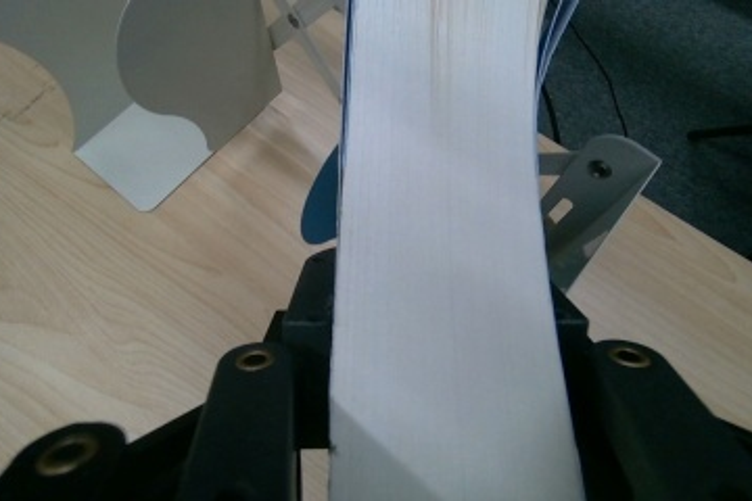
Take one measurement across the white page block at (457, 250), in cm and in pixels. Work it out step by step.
Real size ≈ 3.5 cm
Opposite edges: (337, 250), (544, 250)
Apparent size = 544 - 337 = 207 px
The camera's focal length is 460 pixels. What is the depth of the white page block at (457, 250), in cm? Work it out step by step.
Depth = focal length × real size / apparent size = 460 × 3.5 / 207 = 7.8 cm
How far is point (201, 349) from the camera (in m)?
0.310
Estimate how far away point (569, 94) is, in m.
1.165
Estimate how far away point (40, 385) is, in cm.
30.0
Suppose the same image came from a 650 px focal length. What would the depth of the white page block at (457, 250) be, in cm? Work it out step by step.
Depth = focal length × real size / apparent size = 650 × 3.5 / 207 = 11.0 cm
